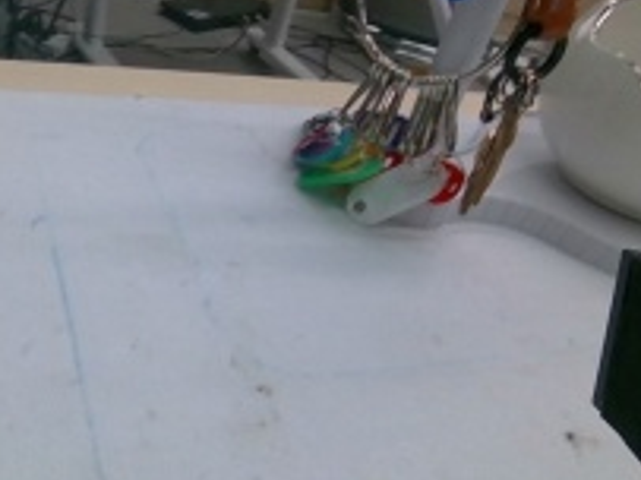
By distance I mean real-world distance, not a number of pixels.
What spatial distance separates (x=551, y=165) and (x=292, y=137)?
15.2 centimetres

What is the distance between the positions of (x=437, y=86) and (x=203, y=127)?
0.126 metres

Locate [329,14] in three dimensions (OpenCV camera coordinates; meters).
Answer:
(0.027, -0.894, 2.752)

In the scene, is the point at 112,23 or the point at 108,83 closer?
the point at 108,83

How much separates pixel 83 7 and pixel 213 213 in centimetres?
187.1

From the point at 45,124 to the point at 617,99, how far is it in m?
0.278

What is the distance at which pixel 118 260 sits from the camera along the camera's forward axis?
0.265 m

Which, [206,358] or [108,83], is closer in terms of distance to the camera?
[206,358]

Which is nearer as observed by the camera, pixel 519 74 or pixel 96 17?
pixel 519 74

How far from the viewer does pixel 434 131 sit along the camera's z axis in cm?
33.1

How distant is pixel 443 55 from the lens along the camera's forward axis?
331 mm

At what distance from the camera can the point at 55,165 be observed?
303 millimetres

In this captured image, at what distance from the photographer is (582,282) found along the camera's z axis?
35.9cm

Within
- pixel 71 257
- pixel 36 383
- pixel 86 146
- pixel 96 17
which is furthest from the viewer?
pixel 96 17

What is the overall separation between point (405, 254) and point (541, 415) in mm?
94

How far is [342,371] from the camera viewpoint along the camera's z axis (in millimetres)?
257

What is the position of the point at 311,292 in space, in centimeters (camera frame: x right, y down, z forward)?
(-0.5, 2.2, 28.8)

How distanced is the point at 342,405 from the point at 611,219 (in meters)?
0.218

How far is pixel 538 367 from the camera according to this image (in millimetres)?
295

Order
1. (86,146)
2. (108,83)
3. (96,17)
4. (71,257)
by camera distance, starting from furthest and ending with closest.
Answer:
(96,17) > (108,83) > (86,146) > (71,257)

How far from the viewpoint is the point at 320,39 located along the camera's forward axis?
250.4 centimetres

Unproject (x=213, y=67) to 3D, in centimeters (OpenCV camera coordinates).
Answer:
(-32.6, -51.6, 203.1)

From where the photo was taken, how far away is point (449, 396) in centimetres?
26.4
